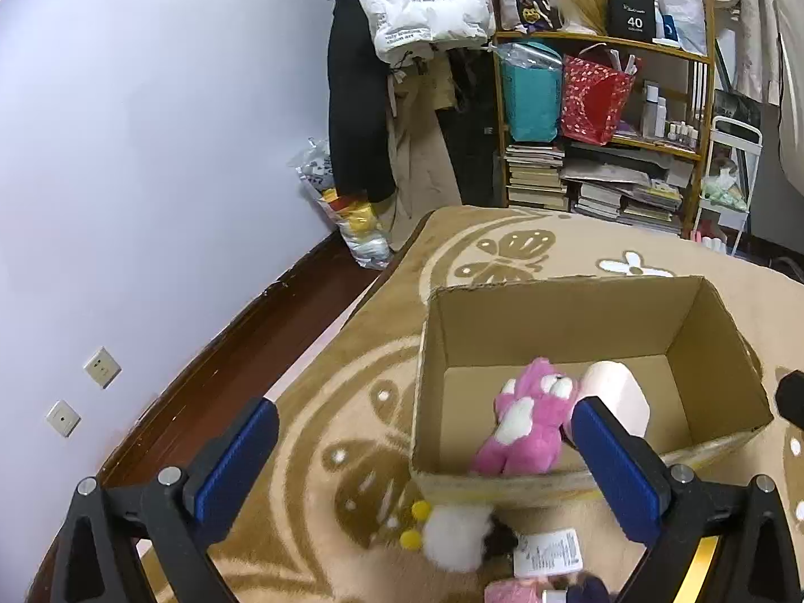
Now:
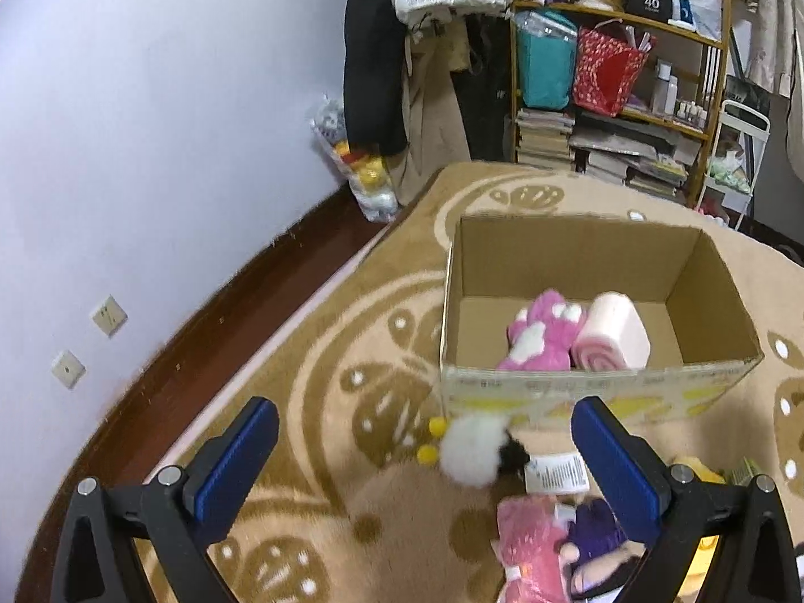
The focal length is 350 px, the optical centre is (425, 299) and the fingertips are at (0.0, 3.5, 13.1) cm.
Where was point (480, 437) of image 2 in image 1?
[462, 527]
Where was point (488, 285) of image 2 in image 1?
[472, 355]
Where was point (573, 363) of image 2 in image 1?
[565, 438]
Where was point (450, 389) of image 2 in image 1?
[426, 487]
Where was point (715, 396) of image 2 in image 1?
[719, 458]
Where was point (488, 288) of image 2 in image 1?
[473, 358]
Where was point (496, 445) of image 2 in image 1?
[480, 534]
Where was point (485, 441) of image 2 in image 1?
[468, 531]
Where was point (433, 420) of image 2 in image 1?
[416, 503]
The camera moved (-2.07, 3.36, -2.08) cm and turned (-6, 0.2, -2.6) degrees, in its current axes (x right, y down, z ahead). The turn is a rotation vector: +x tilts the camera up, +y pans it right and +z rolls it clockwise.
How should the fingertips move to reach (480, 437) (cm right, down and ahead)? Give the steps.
Same point in image 1: (462, 527)
Lens distortion: too large to triangulate
Depth by eye ≈ 22.9 cm
Right of the camera ≈ 3.8 cm
Down from the camera ≈ 9.7 cm
Offset = (right, down, depth) − fingertips = (3.8, 9.7, 22.9) − (0.0, 3.5, 13.1) = (3.8, 6.2, 9.8) cm
Would closing now pinch that exact spot? no
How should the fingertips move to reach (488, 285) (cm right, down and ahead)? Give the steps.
Same point in image 1: (472, 355)
Lens distortion: small
With the camera's turn undone = (472, 355) rotated by (6, -0.2, 2.6) degrees = (468, 320)
Parallax in y = 320 − 285 = 35 px
Pixels from centre = 320 − 299 = 21 px
Depth = (focal length × move down − pixels from centre × move ahead) / parallax = (350 × 3.36 − 21 × (-2.08)) / 35 = (1176 − (-43.68)) / 35 = 1219.68 / 35 = 34.8 cm
Right of the camera = (x − centre x) × depth / focal length = (488 − 425) × 34.8 / 350 = 6.3 cm
Down from the camera = (y − centre y) × depth / focal length = (285 − 299) × 34.8 / 350 = -1.4 cm
Offset = (right, down, depth) − fingertips = (6.3, -1.4, 34.8) − (0.0, 3.5, 13.1) = (6.3, -4.9, 21.7) cm
Would closing now pinch that exact spot? no
